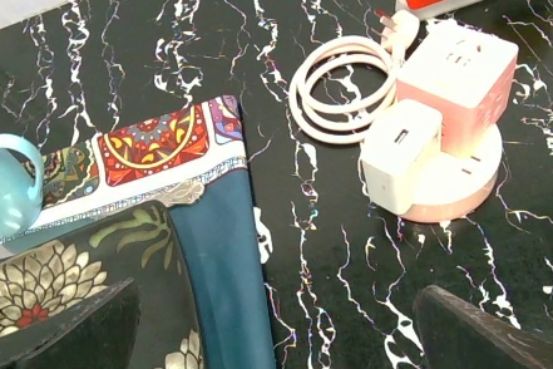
Question: Judging by the image, how wide do you think the white plug located at (403, 141) is?
Answer: 1.6 inches

Question: Need to know how long the white plug located at (403, 141) is before moving on.
Answer: 2.8 inches

Question: For this image, determine the depth of the white plug located at (403, 141).
Answer: 12.1 inches

Question: Tell me the distance from the viewpoint to the pink cube socket located at (459, 73).
Answer: 12.4 inches

